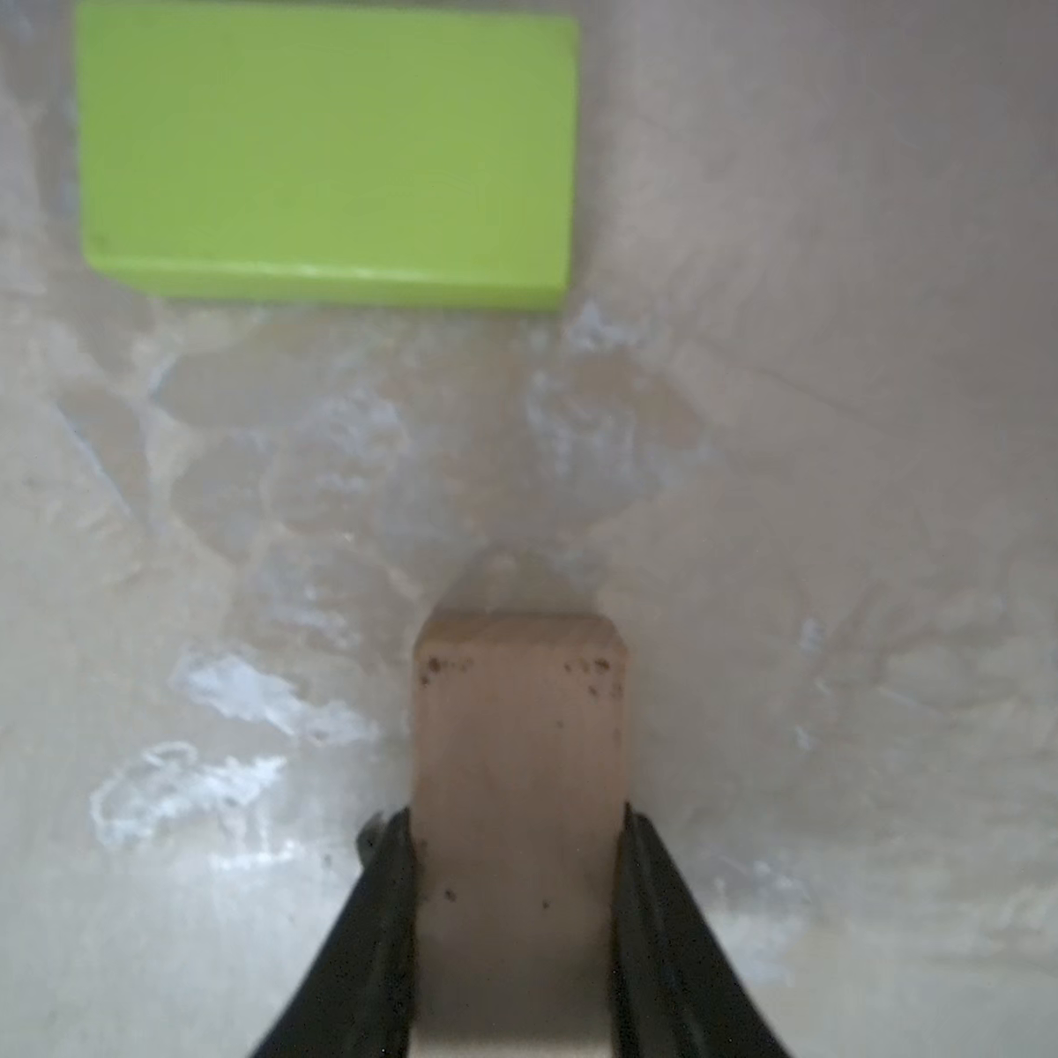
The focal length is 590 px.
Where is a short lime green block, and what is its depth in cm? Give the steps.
Pixel: (318, 152)
Edge pixels: (79, 145), (574, 162)
Apparent size = √((574 - 79)² + (162 - 145)²) = 495 px
Actual size ≈ 6.1 cm
Distance from the camera = focal length × actual size / apparent size = 590 × 6.1 / 495 = 7.3 cm
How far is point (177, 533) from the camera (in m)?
0.093
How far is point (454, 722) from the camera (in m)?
0.082
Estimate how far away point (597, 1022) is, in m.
0.087
